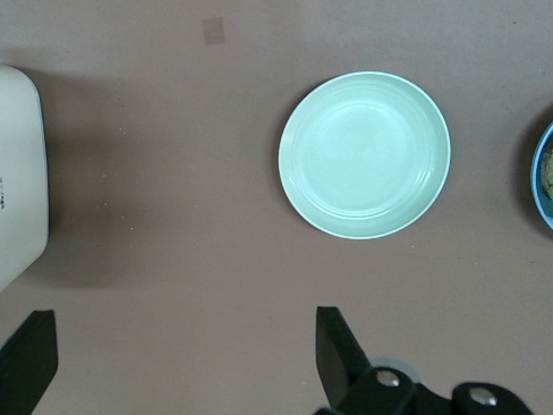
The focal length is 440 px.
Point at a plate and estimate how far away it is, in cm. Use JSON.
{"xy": [365, 142], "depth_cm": 52.4}
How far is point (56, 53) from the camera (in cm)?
52.5
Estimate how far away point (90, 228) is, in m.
0.56
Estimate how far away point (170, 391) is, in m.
0.60
